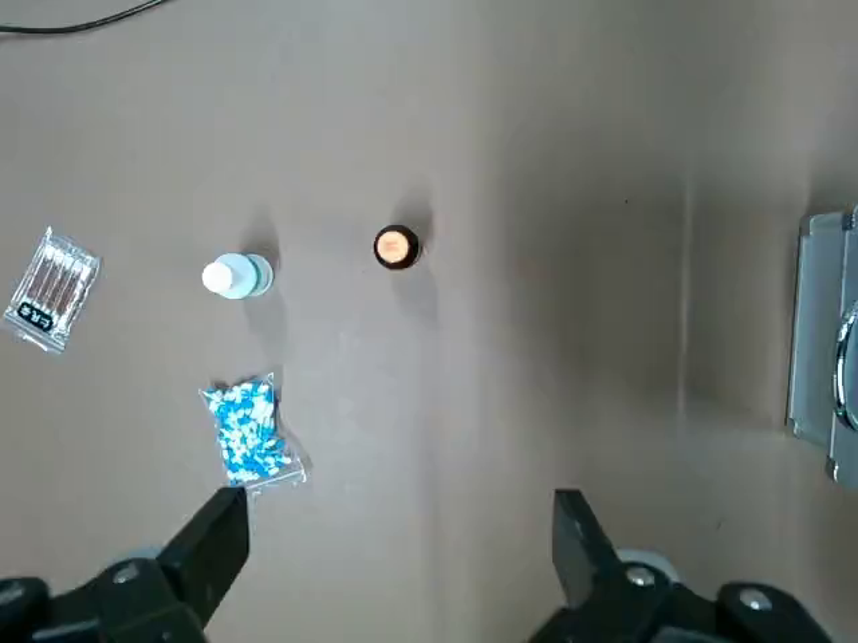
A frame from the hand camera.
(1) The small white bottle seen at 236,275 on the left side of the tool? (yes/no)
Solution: Yes
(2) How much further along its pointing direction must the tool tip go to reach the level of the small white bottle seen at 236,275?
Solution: 14.1 inches
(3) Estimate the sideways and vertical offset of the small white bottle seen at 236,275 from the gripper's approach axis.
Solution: Left: 7.4 inches, up: 2.3 inches
